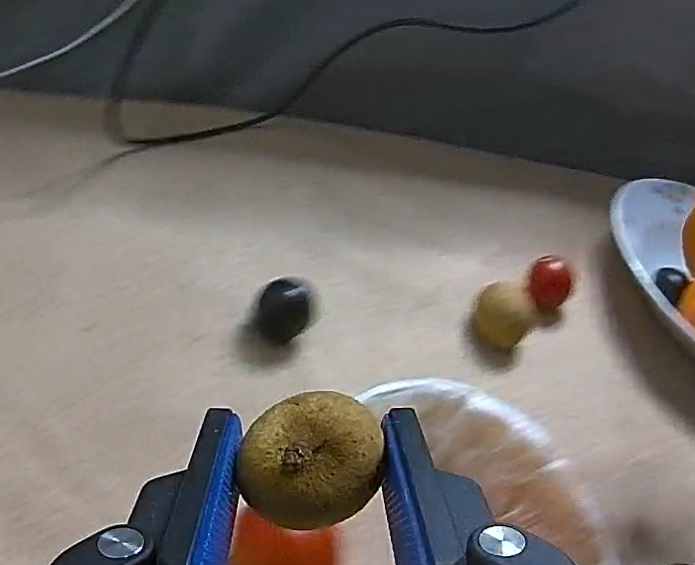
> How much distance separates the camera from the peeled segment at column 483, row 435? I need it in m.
Maybe 0.191 m.
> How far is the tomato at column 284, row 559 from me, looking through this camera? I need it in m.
0.143 m, roughly.
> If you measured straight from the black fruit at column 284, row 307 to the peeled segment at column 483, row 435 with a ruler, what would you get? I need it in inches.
Around 3.2 in.
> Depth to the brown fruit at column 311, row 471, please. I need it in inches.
Close to 4.0 in.
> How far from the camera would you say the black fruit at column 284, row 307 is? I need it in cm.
Roughly 21.6 cm.
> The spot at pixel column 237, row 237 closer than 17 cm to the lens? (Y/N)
N.
